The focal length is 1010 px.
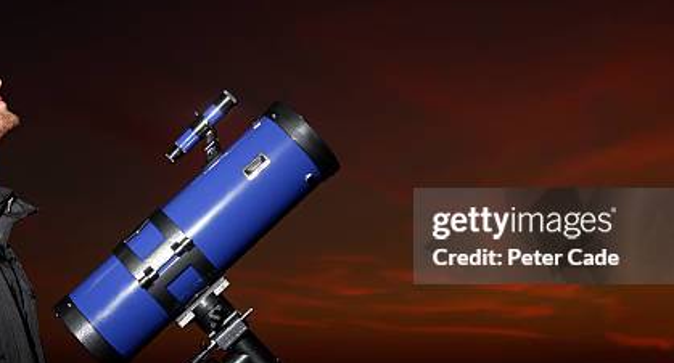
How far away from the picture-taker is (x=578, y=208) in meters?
6.34

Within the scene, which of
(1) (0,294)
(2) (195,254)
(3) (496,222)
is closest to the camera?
(1) (0,294)

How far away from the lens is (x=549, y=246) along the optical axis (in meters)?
6.41

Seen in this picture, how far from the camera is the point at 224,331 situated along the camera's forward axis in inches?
107

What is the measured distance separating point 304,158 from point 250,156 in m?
0.15

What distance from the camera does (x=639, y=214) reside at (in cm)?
649

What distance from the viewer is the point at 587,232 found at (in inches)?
252

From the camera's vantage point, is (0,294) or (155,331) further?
(155,331)

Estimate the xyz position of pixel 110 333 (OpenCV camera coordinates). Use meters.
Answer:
(-0.61, 0.41, 2.72)

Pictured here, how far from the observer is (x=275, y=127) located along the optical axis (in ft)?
9.02

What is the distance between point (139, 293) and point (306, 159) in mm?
575

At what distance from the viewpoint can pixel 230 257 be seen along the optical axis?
2.75 metres

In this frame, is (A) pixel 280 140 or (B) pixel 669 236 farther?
(B) pixel 669 236

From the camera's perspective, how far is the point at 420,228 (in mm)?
6352

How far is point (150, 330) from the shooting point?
2769mm

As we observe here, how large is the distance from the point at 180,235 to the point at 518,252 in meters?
4.03

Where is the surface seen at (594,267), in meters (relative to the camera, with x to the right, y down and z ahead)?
(1.65, 0.55, 6.50)

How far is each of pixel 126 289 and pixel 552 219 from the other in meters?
4.08

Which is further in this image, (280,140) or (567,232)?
(567,232)

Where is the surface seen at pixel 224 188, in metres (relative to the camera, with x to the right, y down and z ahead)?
(-0.30, 0.02, 2.70)

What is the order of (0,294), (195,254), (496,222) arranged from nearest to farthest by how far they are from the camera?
(0,294) < (195,254) < (496,222)

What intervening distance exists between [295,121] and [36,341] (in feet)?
3.33

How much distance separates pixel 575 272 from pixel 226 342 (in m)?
4.22
